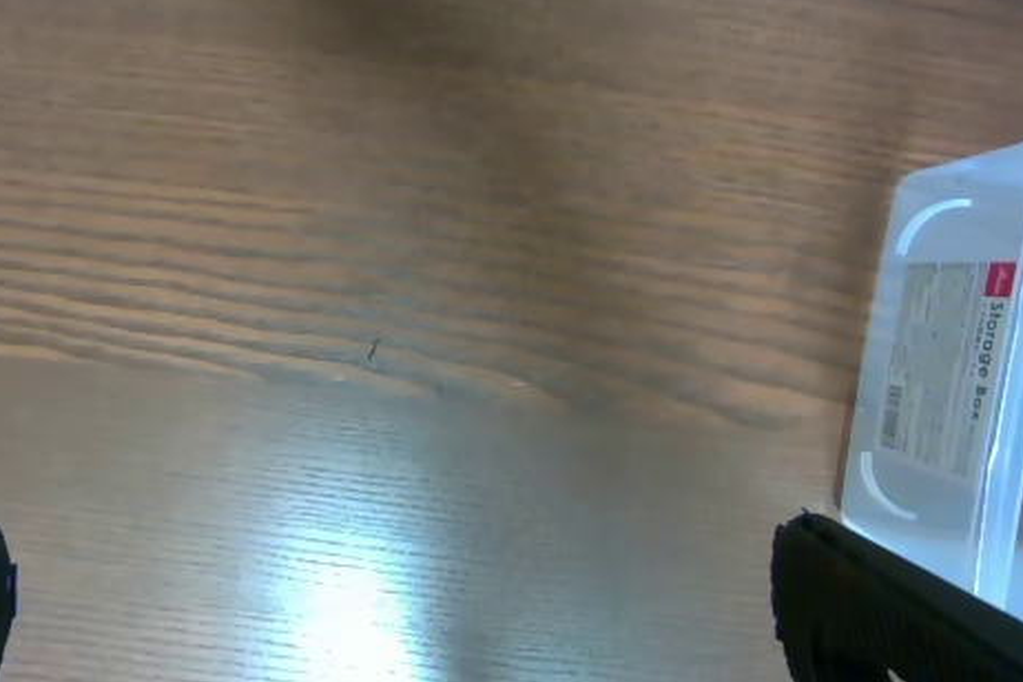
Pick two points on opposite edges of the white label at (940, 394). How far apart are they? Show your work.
Actual size ≈ 7.7 cm
Edge pixels: (927, 467), (964, 264)
Size in the image = sqrt((964 - 927)^2 + (467 - 264)^2) = 206 px
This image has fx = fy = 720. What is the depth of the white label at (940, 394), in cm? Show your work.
Depth = focal length * actual size / size in the image = 720 * 7.7 / 206 = 26.9 cm
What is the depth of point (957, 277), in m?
0.267
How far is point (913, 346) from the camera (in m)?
0.289
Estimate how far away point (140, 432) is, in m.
0.315
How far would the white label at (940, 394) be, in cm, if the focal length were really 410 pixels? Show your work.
Depth = focal length * actual size / size in the image = 410 * 7.7 / 206 = 15.3 cm
